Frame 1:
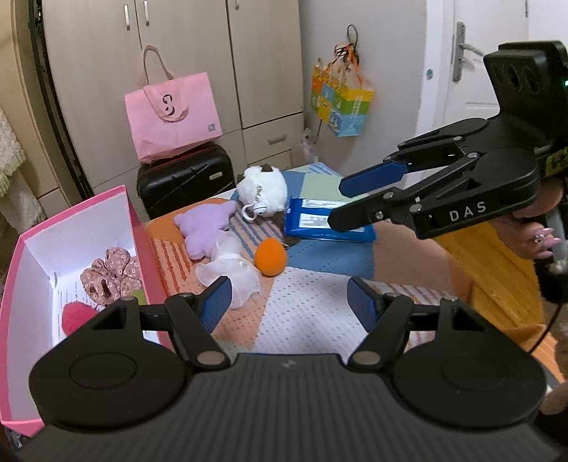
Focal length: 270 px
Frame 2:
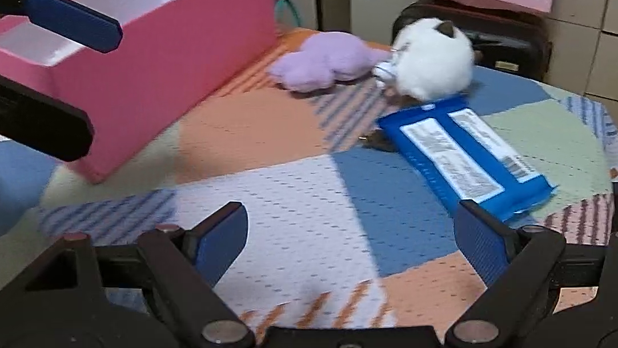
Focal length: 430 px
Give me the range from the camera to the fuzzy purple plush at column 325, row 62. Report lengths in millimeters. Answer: Somewhere near 407 mm.
